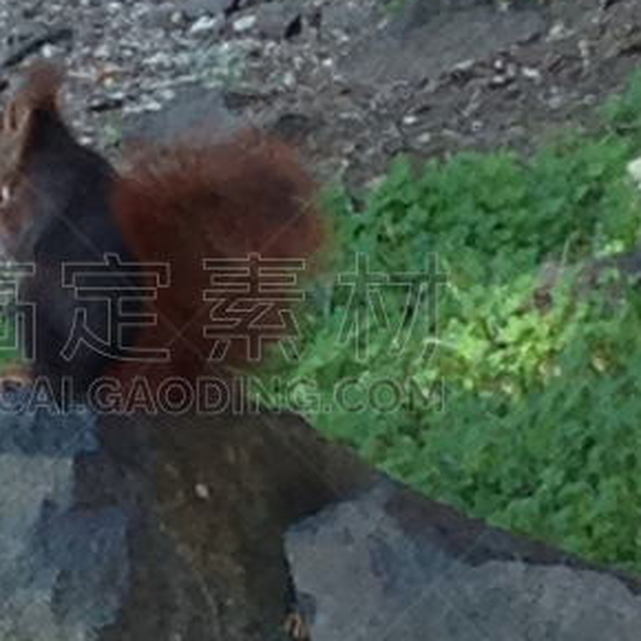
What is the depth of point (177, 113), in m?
6.48
